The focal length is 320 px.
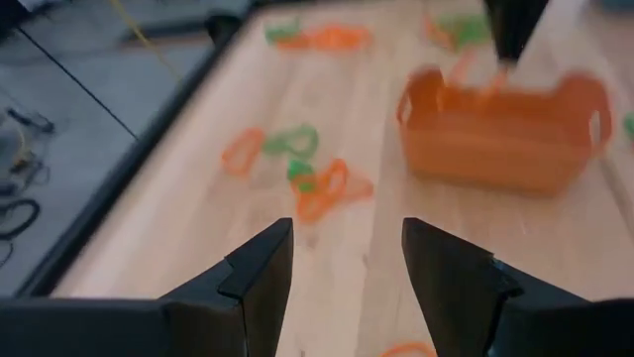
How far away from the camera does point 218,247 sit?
304mm

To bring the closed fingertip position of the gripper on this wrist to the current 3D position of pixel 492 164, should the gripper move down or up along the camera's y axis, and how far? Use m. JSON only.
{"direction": "up", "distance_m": 0.033}

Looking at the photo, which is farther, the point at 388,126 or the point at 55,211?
the point at 55,211

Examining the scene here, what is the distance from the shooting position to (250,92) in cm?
47.3

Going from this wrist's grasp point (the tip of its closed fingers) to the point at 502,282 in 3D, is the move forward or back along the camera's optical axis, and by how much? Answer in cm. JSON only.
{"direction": "back", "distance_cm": 4.6}

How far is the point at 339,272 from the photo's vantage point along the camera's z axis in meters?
0.262

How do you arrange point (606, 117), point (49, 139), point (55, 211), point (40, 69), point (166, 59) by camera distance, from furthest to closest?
point (40, 69) → point (166, 59) → point (49, 139) → point (55, 211) → point (606, 117)

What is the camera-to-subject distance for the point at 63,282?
12.52 inches

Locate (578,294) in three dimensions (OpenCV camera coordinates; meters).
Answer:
(0.175, 0.076, 0.215)

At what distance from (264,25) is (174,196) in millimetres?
413

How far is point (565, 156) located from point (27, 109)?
3721 millimetres

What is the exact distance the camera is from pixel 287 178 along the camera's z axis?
34.3cm

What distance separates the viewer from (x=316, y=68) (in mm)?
473

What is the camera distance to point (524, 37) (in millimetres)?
232

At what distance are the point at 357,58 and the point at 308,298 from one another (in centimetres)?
35.4

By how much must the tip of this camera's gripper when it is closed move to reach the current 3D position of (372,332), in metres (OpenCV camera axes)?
(0.028, 0.088, 0.118)

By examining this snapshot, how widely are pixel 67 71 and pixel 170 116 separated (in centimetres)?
358.3

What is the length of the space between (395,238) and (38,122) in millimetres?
3259

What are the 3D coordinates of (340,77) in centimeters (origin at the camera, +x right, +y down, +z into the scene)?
(2.9, -14.4, 44.7)

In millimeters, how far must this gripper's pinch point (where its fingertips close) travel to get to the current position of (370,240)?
171

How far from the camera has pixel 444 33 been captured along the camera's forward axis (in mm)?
458

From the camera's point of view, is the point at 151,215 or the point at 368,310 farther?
the point at 151,215

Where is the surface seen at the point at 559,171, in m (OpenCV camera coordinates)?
(0.176, -0.008, 0.234)

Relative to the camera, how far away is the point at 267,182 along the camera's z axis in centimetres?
34.5

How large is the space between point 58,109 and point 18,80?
3.745 feet

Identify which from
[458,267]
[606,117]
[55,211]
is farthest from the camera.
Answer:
[55,211]

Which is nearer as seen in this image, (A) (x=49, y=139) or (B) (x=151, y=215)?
(B) (x=151, y=215)
